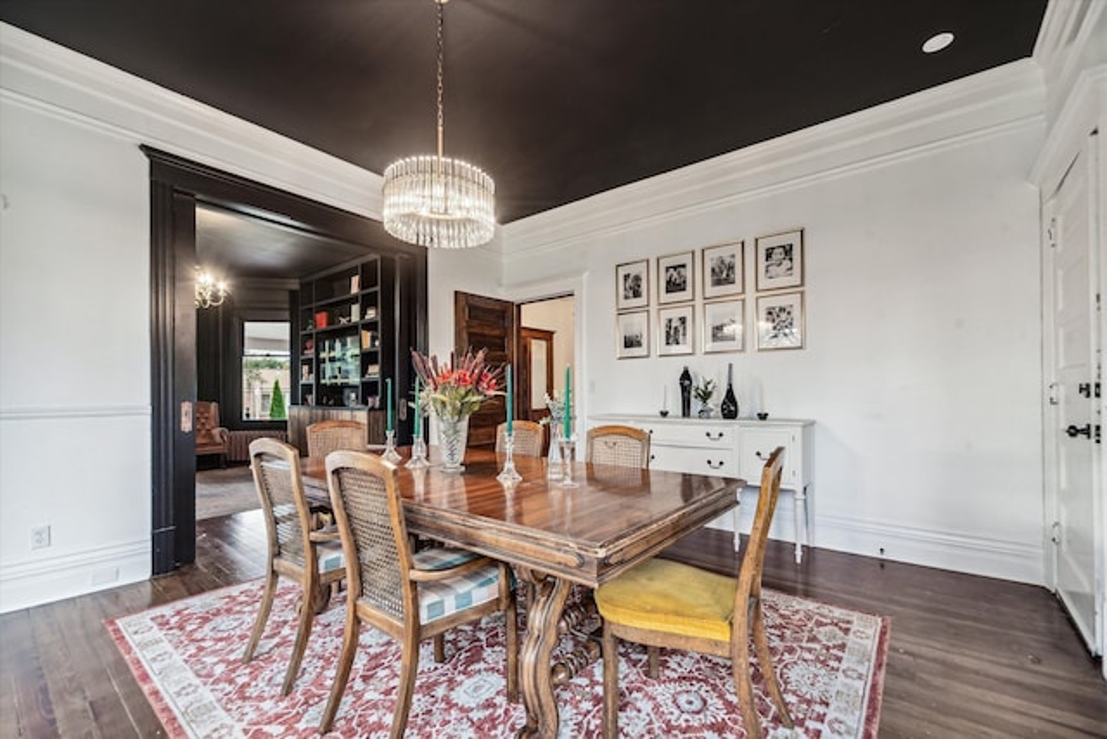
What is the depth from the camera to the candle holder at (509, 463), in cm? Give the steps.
Edge pixels: (503, 434), (514, 485)
Physical size across the view ≈ 22.2 cm
Size in the image = √((514 - 503)² + (485 - 434)²) = 52 px
Focal length ≈ 500 px
Depth = focal length · physical size / size in the image = 500 · 22.2 / 52 = 213.5 cm
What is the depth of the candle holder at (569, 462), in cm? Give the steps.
Edge pixels: (571, 439), (569, 488)
Physical size across the view ≈ 19.5 cm
Size in the image = √((571 - 569)² + (488 - 439)²) = 49 px
Depth = focal length · physical size / size in the image = 500 · 19.5 / 49 = 199.0 cm
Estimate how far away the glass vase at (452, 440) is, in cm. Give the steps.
Edge pixels: (450, 416), (451, 472)
Physical size across the view ≈ 26.4 cm
Size in the image = √((451 - 450)² + (472 - 416)²) = 56 px
Depth = focal length · physical size / size in the image = 500 · 26.4 / 56 = 235.7 cm
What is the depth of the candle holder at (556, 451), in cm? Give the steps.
Edge pixels: (555, 420), (555, 481)
Physical size across the view ≈ 25.5 cm
Size in the image = 481 - 420 = 61 px
Depth = focal length · physical size / size in the image = 500 · 25.5 / 61 = 209.0 cm
